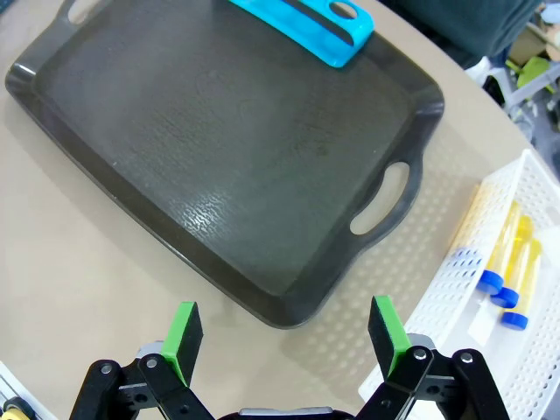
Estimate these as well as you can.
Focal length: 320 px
Could you check if the spot at [364, 317] is closer to the camera than 60 centimetres? Return a boolean. Answer: true
Quick one: how much further out is the spot at [154, 87] than the spot at [456, 374]? Answer: 17.9 centimetres
How far is the spot at [451, 296] from where the picture was taken? Answer: 22.9 centimetres
In this picture, how far from the camera is the spot at [96, 160]? Answer: 24.0 centimetres
How far do you reckon the spot at [275, 336] is from the spot at [364, 317]? Answer: 8.1 centimetres
What's the z-distance of the spot at [275, 336] from the camera? Answer: 25.3 centimetres
Compute the norm of the vector from the spot at [154, 87] to the spot at [451, 296]. Answer: 31.8 centimetres
